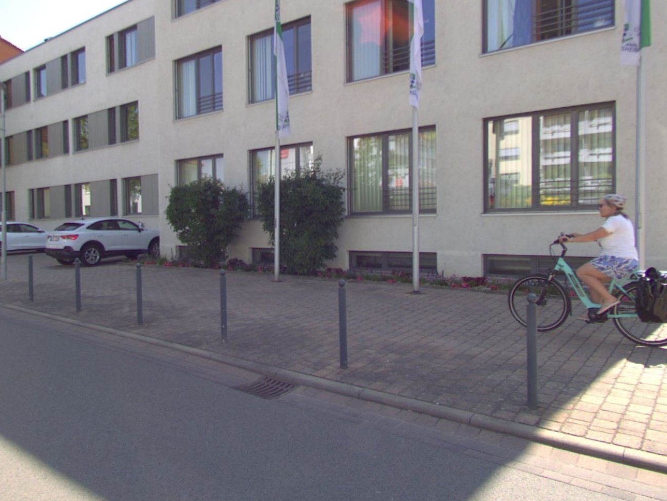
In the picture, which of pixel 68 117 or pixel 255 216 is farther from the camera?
pixel 68 117

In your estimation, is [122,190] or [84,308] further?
[122,190]

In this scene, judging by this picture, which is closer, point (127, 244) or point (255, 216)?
point (255, 216)

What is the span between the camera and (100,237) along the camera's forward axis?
53.5 ft

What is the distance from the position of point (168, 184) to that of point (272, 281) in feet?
23.3

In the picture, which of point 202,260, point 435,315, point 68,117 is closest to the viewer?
point 435,315

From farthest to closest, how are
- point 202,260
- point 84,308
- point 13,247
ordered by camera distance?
point 13,247
point 202,260
point 84,308

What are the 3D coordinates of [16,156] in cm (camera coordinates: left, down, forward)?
(1870, -534, 2833)

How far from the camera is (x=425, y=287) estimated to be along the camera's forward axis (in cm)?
1038

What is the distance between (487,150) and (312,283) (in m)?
4.61

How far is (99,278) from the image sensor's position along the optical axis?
43.8 ft

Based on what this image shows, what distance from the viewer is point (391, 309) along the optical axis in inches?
335

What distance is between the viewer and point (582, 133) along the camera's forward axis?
1058 centimetres

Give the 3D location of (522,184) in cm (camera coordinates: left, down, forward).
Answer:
(-390, -135, 1129)

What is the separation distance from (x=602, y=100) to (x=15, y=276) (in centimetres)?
1482

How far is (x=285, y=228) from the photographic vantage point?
39.3 ft

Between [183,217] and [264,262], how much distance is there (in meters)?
3.22

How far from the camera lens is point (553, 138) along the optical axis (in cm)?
1090

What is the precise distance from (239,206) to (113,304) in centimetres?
579

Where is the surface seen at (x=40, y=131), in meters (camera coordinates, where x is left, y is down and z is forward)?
(16.50, -6.51, 27.22)

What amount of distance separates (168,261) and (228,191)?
135 inches

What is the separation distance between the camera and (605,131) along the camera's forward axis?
10408mm

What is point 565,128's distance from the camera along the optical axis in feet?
35.4
